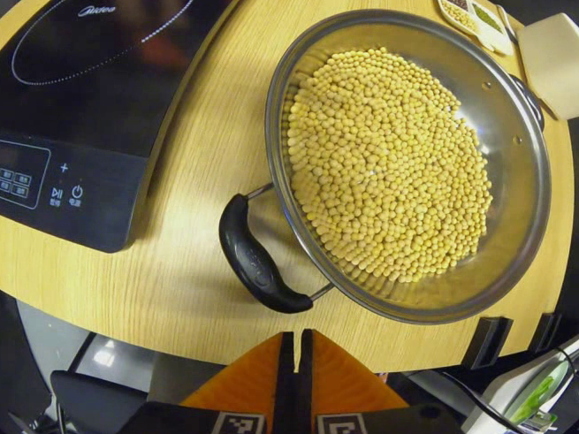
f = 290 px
Q1. Which has more distance from the camera: the surface at (179, 26) or the steel pot located at (520, 185)?
A1. The steel pot located at (520, 185)

Q2. What's the camera's distance to the black induction cooktop located at (86, 71)? In cm, please.
A2. About 14.7 cm

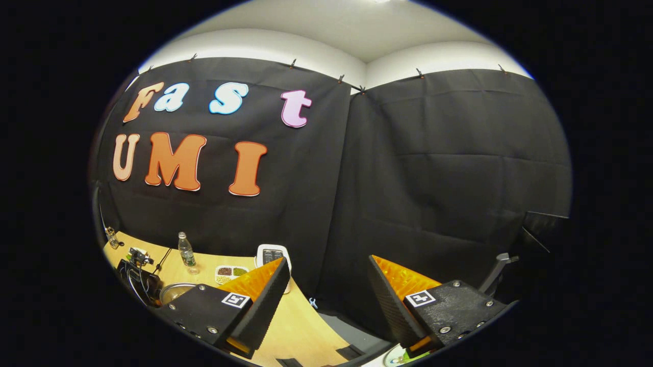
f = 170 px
Q3. Which has more distance from the camera: the black cloth wall located at (433, 168) or the surface at (344, 215)?
A3. The surface at (344, 215)

Q4. What's the camera's distance to the surface at (450, 215)? In cm, please.
A4. About 48.7 cm

